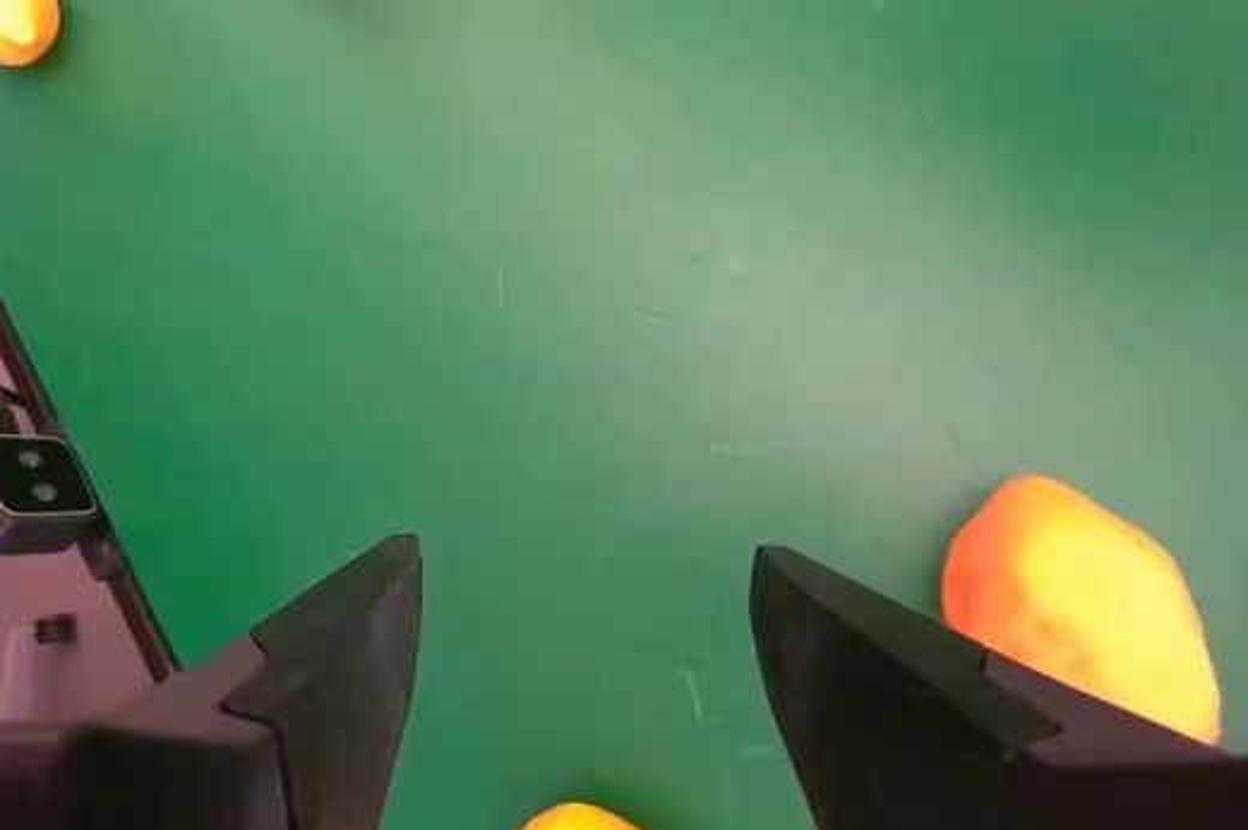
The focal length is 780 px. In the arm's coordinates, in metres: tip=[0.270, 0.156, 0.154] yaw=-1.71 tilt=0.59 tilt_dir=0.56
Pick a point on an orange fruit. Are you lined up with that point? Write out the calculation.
Orange fruit: pixel (1064, 591)
Spot straight below the gripper: (746, 529)
Error right in the image ≈ 0.078 m
Error up in the image ≈ -0.011 m
Image right, in the arm's axes = (cos(yaw), sin(yaw)) = (cos(-1.71), sin(-1.71)) = (-0.139, -0.990)
Image up, in the arm's axes = (-sin(yaw), cos(yaw)) = (0.990, -0.139)
Move = error right · image right + error up · image up = 0.078 · (-0.139, -0.990) + (-0.011) · (0.990, -0.139) = (-0.022, -0.076) m
Goal = tip + move = (0.270, 0.156) + (-0.022, -0.076) = (0.248, 0.080) m
Length of the move = √((-0.022)² + (-0.076)²) = 0.079 m
Lined up (within 0.02 m)? 0.079 ≥ 0.02, so no
